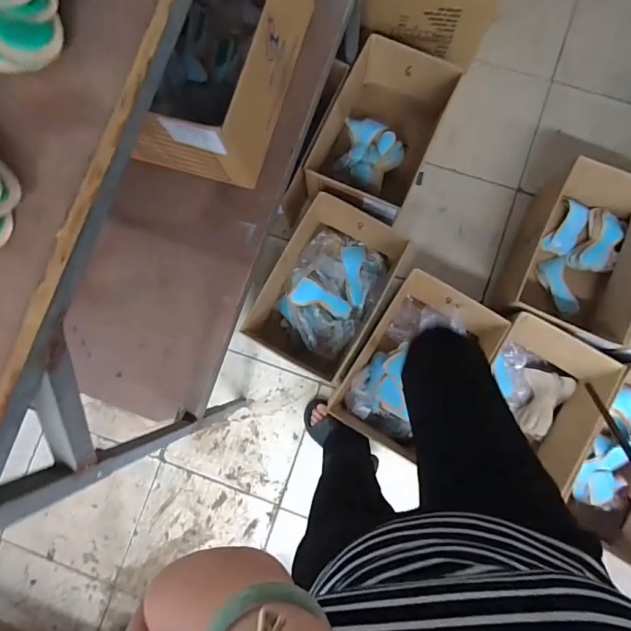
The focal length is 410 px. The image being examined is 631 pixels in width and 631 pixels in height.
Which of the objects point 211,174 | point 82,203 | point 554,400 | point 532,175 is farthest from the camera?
point 532,175

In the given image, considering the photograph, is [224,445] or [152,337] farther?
[224,445]

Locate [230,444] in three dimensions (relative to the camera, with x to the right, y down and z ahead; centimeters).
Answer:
(-26.8, 40.5, 130.0)

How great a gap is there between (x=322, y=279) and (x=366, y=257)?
0.170 meters

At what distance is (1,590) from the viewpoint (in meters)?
1.273

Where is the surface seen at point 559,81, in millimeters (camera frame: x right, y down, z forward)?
(829, -798, 1409)

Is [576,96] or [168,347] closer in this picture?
[168,347]

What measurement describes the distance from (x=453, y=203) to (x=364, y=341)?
61.3cm

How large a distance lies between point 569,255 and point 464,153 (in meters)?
0.478

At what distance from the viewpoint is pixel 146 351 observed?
87.6cm

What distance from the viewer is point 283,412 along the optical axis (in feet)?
4.286

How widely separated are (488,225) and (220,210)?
0.912 metres

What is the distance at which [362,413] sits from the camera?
3.889 feet

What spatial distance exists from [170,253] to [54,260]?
22.42 inches

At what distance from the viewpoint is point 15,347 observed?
316 mm

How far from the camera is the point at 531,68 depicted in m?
1.409

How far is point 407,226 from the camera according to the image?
4.531 feet

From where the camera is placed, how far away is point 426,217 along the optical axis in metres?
1.381

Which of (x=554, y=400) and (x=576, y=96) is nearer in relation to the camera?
(x=554, y=400)

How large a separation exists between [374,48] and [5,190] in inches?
50.13

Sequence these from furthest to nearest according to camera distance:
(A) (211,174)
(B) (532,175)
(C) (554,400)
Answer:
1. (B) (532,175)
2. (C) (554,400)
3. (A) (211,174)

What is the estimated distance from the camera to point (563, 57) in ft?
4.633

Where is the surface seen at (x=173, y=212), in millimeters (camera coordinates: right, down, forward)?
(-296, -215, 861)
